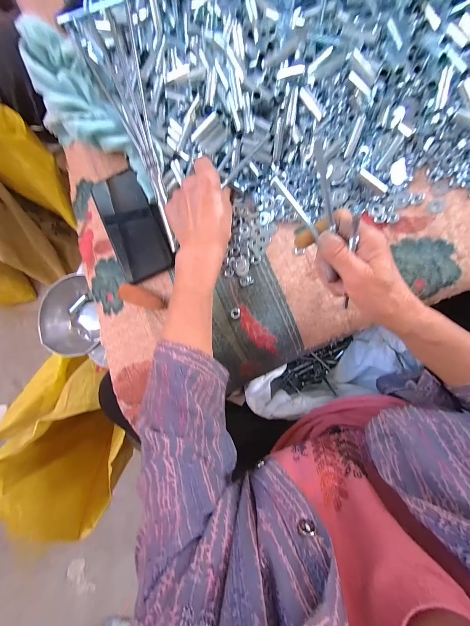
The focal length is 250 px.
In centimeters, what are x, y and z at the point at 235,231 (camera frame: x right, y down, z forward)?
(0.1, -11.7, 35.3)

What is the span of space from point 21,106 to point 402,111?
651 mm

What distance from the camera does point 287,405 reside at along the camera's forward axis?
45.4 cm

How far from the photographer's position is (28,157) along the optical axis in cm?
53.1

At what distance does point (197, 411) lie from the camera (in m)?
0.253

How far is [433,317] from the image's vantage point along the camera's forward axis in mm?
240

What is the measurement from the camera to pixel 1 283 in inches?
35.21

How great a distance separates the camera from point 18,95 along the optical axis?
46.2 cm

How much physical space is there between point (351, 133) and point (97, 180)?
0.365 metres

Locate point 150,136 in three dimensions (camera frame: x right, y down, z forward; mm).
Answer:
(-115, -239, 335)

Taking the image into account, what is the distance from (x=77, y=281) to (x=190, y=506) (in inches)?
17.21

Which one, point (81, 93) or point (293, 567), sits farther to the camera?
point (81, 93)

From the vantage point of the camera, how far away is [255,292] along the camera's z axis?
13.73 inches

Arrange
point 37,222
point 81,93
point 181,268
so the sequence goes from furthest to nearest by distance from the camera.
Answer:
point 37,222
point 81,93
point 181,268

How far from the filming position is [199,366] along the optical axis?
0.897 ft

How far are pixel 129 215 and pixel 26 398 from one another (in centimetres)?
65.7

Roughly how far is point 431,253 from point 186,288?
306 millimetres

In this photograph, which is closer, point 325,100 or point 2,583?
point 325,100

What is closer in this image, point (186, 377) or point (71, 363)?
point (186, 377)

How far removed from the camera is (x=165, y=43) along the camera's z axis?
0.337 meters

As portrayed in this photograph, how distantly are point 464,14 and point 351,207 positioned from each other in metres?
0.225

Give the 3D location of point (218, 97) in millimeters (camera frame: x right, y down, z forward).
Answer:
(-21, -272, 313)

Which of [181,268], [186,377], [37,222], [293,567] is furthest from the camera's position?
[37,222]
